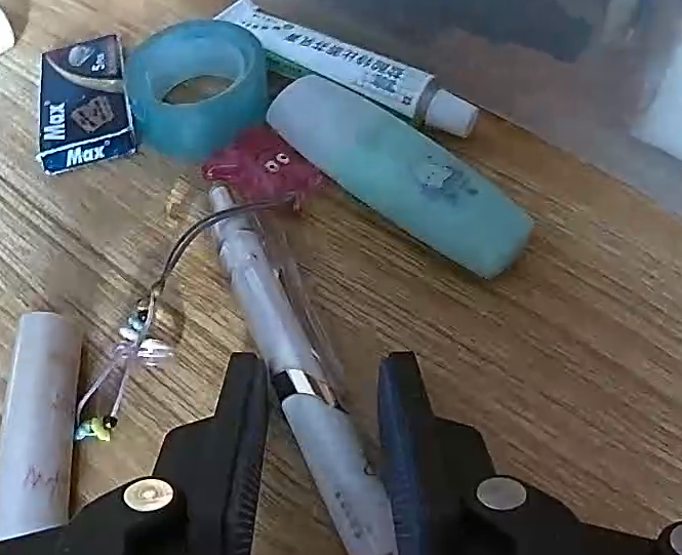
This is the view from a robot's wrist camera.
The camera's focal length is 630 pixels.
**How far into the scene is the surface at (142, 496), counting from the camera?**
0.077m

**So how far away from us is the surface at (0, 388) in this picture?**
0.129m

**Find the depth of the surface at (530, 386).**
0.133m

